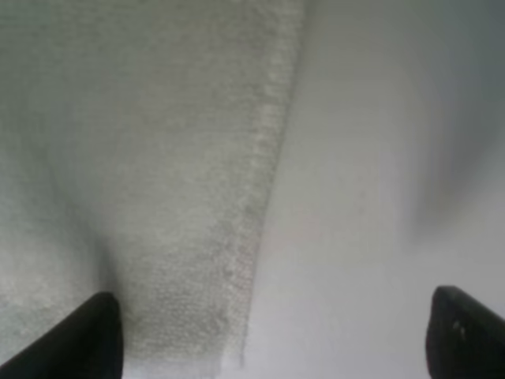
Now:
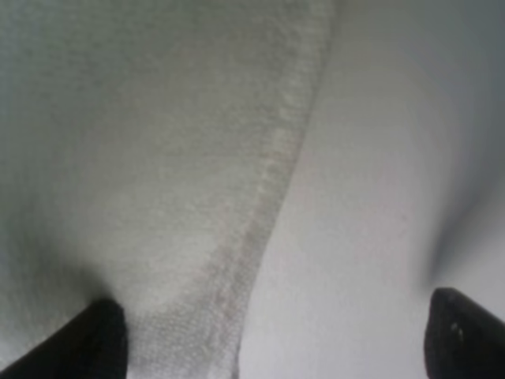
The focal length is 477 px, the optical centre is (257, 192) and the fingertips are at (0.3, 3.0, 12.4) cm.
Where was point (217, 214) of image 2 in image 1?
[215, 188]
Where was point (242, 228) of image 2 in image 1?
[240, 202]
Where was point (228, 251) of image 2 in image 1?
[228, 226]
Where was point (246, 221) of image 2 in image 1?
[243, 195]
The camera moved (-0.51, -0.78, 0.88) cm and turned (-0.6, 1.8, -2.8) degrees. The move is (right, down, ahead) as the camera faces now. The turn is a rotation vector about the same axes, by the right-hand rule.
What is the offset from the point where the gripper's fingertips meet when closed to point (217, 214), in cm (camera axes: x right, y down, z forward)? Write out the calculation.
Match in image 1: (215, 188)
Lens distortion: small
Without the rotation = (215, 188) rotated by (0.6, -1.8, 2.8) degrees = (200, 181)
Shift in y = 181 - 214 = -33 px
Pixels from centre = 181 - 192 = -11 px
Depth = (focal length * move down - pixels from centre * move ahead) / shift = (477 * (-0.78) - (-11) * 0.88) / (-33) = (-372.06 - (-9.68)) / (-33) = -362.38 / (-33) = 11.0 cm
Right of the camera = (x - centre x) * depth / focal length = (217 - 257) * 11.0 / 477 = -0.9 cm
Down from the camera = (y - centre y) * depth / focal length = (214 - 192) * 11.0 / 477 = 0.5 cm
Offset = (right, down, depth) - fingertips = (-0.9, 0.5, 11.0) - (0.3, 3.0, 12.4) = (-1.2, -2.5, -1.4) cm
Between the fingers? no
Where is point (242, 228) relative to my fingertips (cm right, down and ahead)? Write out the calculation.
Match in image 1: (240, 202)
Lens distortion: small
Without the rotation = (240, 202) rotated by (0.6, -1.8, 2.8) degrees = (225, 196)
Shift in y = 196 - 228 = -32 px
Pixels from centre = 196 - 192 = 4 px
Depth = (focal length * move down - pixels from centre * move ahead) / shift = (477 * (-0.78) - 4 * 0.88) / (-32) = (-372.06 - 3.52) / (-32) = -375.58 / (-32) = 11.7 cm
Right of the camera = (x - centre x) * depth / focal length = (242 - 257) * 11.7 / 477 = -0.4 cm
Down from the camera = (y - centre y) * depth / focal length = (228 - 192) * 11.7 / 477 = 0.9 cm
Offset = (right, down, depth) - fingertips = (-0.4, 0.9, 11.7) - (0.3, 3.0, 12.4) = (-0.7, -2.1, -0.7) cm
Between the fingers? no
